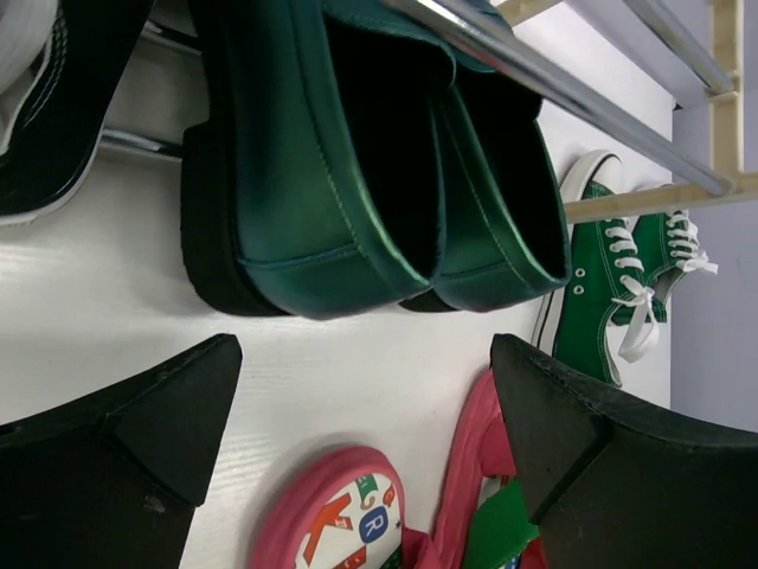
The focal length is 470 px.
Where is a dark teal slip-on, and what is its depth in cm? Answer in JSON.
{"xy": [314, 204], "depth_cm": 17.1}
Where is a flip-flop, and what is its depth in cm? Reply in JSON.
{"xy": [338, 518], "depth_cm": 27.3}
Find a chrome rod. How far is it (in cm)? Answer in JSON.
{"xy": [480, 34], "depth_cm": 11.9}
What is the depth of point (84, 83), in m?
0.158
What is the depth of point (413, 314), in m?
0.360
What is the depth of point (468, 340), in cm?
39.9
